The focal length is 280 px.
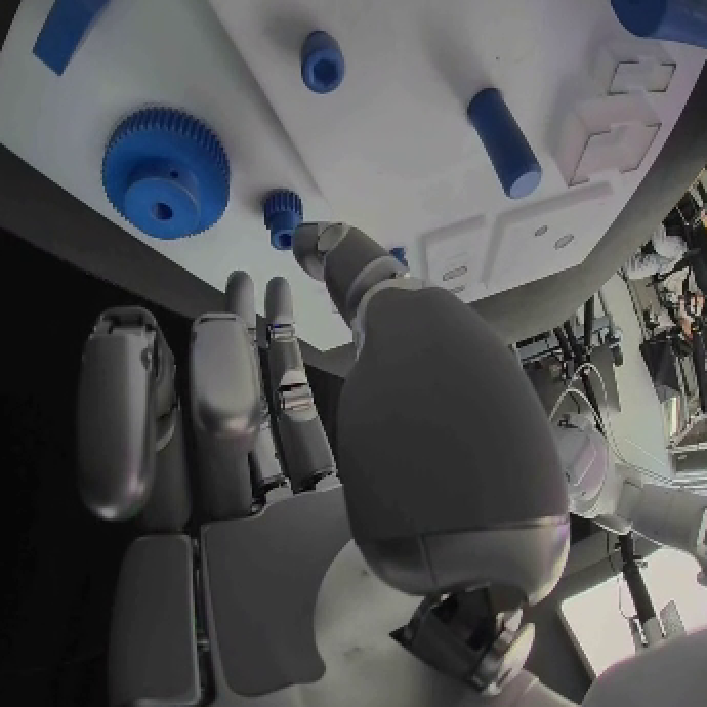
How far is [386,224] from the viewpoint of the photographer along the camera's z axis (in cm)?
16.2

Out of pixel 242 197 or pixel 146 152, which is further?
pixel 242 197

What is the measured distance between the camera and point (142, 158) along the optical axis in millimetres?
77

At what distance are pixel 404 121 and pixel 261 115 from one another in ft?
0.190

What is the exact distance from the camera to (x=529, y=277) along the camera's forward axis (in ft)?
0.922

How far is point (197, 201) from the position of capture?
0.319 feet

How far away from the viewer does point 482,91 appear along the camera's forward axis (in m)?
0.082

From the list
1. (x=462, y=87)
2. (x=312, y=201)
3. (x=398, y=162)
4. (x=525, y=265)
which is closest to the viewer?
(x=462, y=87)

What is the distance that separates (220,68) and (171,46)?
0.019 metres

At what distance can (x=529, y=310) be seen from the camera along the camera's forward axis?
0.431m

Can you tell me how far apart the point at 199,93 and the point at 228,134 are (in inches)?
0.79

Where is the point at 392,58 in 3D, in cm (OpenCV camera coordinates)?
(1.4, -7.8, 7.0)

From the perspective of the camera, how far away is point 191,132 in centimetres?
7.9

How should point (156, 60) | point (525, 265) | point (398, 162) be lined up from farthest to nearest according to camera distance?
1. point (525, 265)
2. point (398, 162)
3. point (156, 60)

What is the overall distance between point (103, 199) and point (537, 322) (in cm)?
68.3

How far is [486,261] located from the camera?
235 millimetres

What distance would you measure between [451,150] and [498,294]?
272 mm

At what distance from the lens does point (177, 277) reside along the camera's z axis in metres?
0.169

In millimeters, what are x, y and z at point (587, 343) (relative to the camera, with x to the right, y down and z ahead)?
(746, -12, 703)

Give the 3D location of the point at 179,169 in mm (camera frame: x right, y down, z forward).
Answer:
(-69, -58, 86)

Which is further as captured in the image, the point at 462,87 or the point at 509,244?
the point at 509,244

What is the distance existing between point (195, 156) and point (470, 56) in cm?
10.8

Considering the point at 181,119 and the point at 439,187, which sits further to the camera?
the point at 439,187
